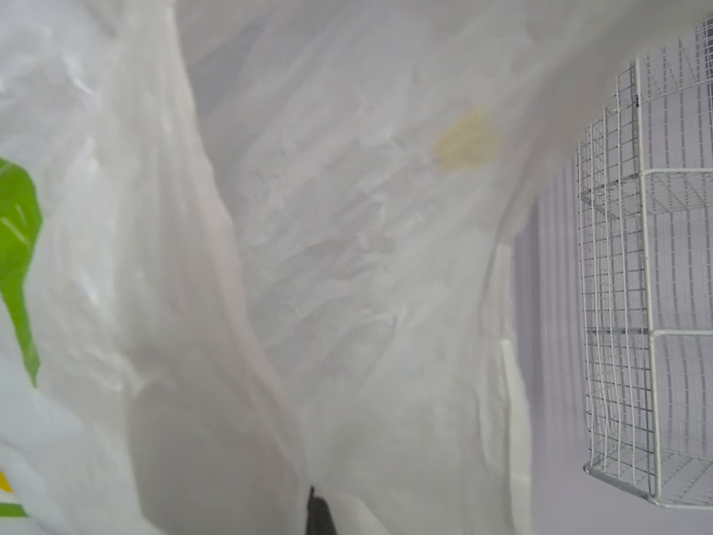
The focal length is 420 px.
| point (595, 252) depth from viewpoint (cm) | 44 |
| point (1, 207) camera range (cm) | 9 |
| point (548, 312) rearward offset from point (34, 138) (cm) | 44 |
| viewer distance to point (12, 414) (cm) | 10 |
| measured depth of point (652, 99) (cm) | 49 |
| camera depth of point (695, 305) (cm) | 45 |
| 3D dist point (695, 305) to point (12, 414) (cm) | 54 |
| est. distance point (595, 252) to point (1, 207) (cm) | 46 |
